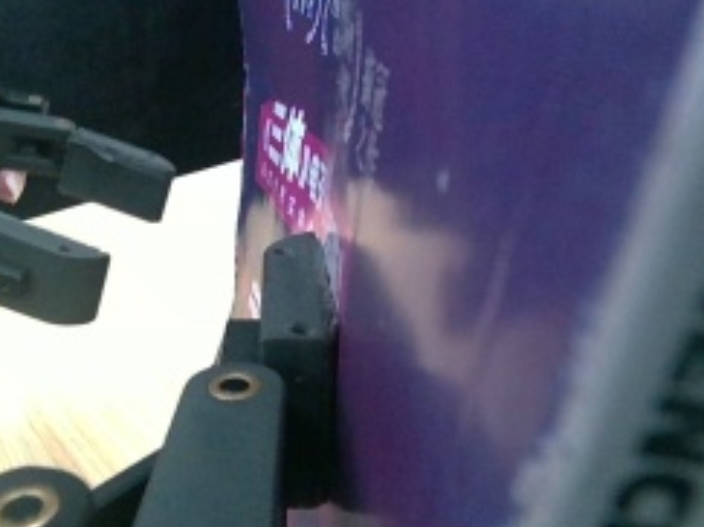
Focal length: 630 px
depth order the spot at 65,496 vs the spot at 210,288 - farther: spot at 210,288
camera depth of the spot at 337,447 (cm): 9.2
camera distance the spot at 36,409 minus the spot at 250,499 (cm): 26.4
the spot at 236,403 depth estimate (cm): 7.6
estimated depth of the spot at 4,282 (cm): 15.4
